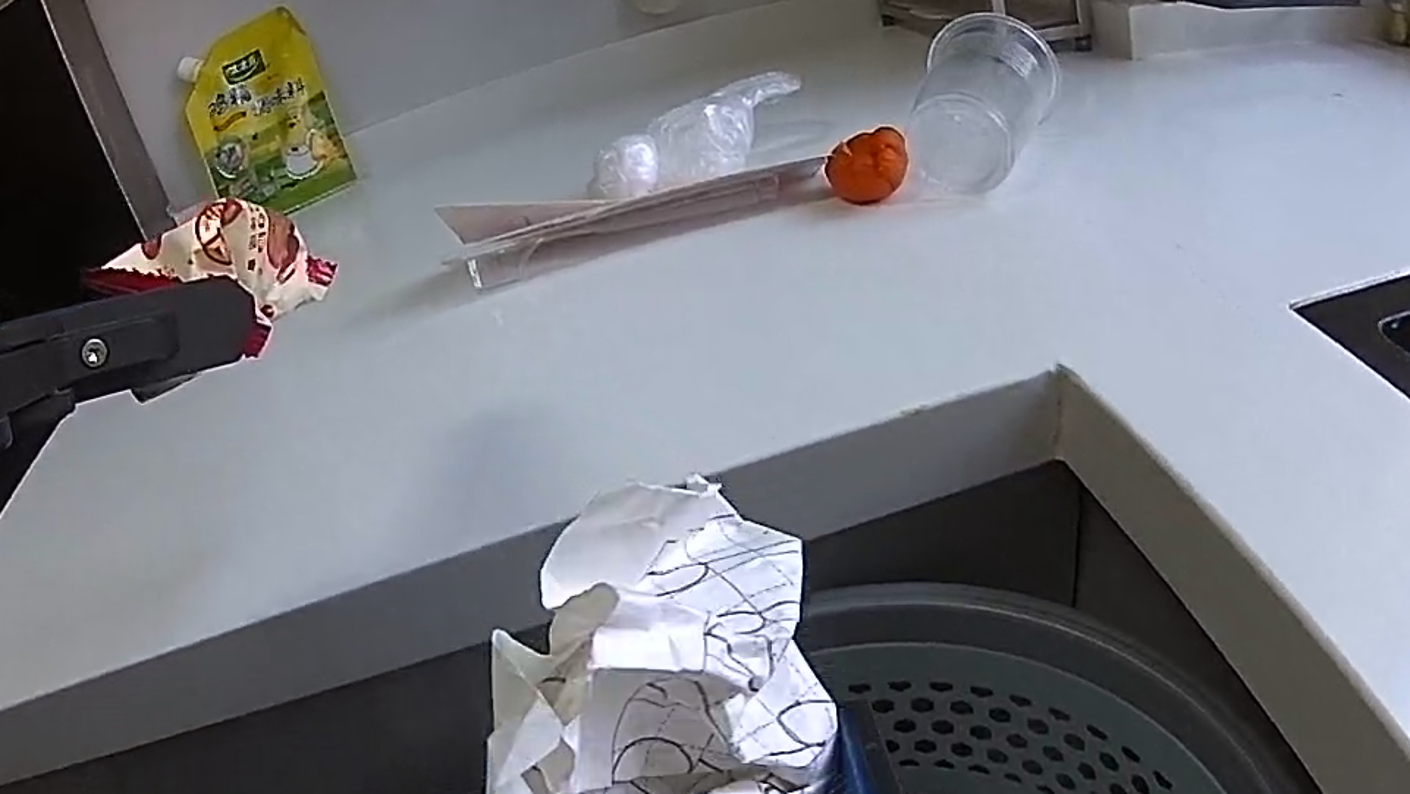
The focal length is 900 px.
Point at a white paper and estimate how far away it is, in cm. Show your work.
Pixel: (663, 746)
Opposite edges: (488, 772), (835, 716)
Size in pixels = √((835 - 488)² + (772 - 716)²) = 351 px
Real size ≈ 4.1 cm
Depth = focal length · real size / size in pixels = 900 · 4.1 / 351 = 10.5 cm
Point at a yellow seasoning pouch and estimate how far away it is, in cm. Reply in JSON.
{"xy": [264, 131], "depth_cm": 65.2}
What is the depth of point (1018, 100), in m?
0.360
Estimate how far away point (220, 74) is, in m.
0.623
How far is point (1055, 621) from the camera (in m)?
0.266
